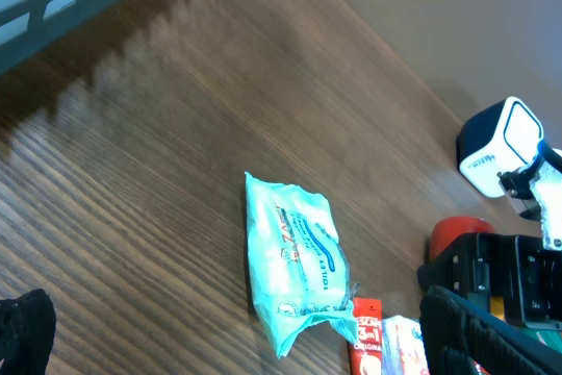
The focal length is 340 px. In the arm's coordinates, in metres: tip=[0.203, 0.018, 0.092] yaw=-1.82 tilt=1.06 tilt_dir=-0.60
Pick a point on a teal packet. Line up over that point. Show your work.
Teal packet: pixel (303, 293)
Where the gripper would land: (134, 337)
Offset right in the image ≈ 0.086 m
Offset up in the image ≈ 0.027 m
Image right, in the arm's axes = (cos(yaw), sin(yaw)) = (cos(-1.82), sin(-1.82)) = (-0.247, -0.969)
Image up, in the arm's axes = (-sin(yaw), cos(yaw)) = (0.969, -0.247)
Move = offset right * image right + offset up * image up = 0.086 * (-0.247, -0.969) + 0.027 * (0.969, -0.247) = (0.005, -0.090) m
New position = tip + move = (0.203, 0.018) + (0.005, -0.090) = (0.208, -0.072) m
Distance to move = sqrt(0.005^2 + (-0.090)^2) = 0.090 m
Lined up before the move (within 0.02 m)? 0.090 >= 0.02, so no
